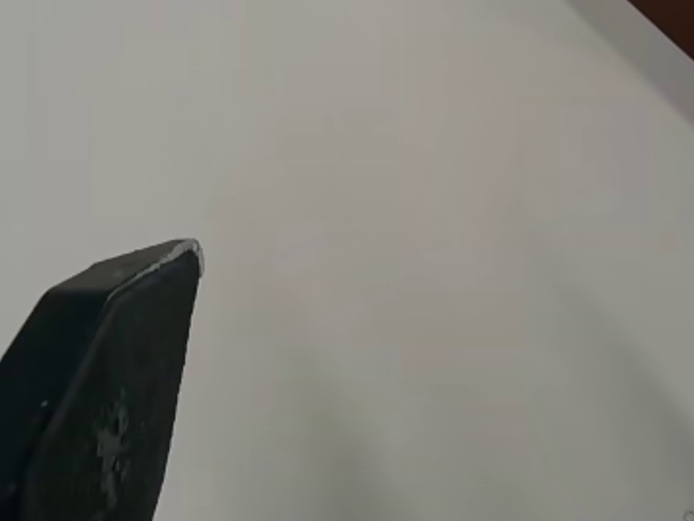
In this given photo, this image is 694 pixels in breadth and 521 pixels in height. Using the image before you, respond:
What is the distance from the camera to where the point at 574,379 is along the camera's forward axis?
0.607 feet

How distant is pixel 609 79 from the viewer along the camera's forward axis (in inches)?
9.32

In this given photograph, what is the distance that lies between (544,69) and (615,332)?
0.307 ft

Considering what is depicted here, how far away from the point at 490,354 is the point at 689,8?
0.433 ft

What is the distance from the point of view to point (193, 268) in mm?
98

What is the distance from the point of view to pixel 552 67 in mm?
241

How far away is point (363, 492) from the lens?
6.82 inches

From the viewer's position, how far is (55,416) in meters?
0.06

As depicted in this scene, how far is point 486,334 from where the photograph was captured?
0.19m

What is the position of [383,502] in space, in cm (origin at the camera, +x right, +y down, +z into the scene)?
(0.8, 5.2, 17.2)

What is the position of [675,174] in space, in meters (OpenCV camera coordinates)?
(0.096, -0.025, 0.217)

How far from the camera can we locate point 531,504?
0.17 metres

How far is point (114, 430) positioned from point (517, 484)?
0.12 meters

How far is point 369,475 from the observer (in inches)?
6.89

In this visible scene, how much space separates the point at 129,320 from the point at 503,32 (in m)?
0.20

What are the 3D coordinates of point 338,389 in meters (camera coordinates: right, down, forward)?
(-0.002, 0.030, 0.186)
